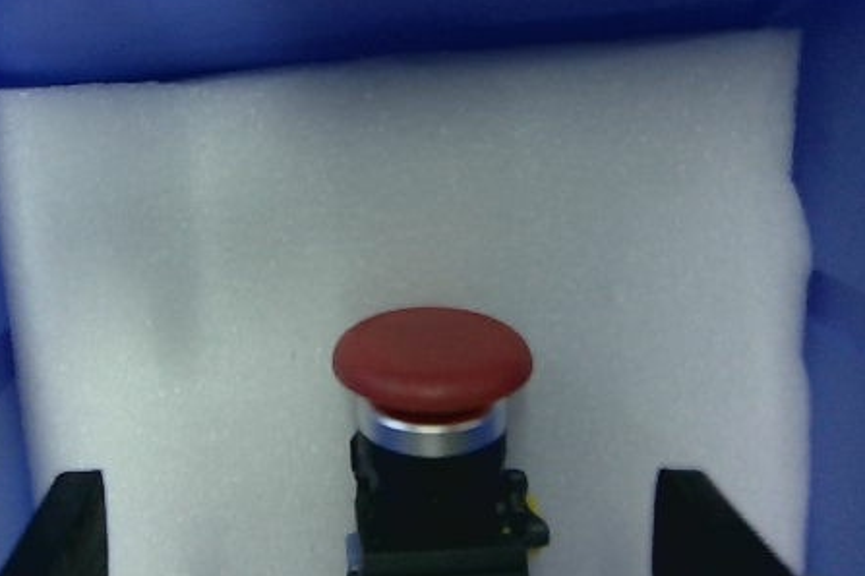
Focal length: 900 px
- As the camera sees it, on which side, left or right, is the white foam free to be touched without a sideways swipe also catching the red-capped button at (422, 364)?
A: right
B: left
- A: right
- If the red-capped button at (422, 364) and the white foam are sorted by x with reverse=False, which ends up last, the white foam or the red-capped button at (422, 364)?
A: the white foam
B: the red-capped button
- A: the white foam
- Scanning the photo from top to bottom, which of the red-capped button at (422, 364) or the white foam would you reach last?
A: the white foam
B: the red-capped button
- B: the red-capped button
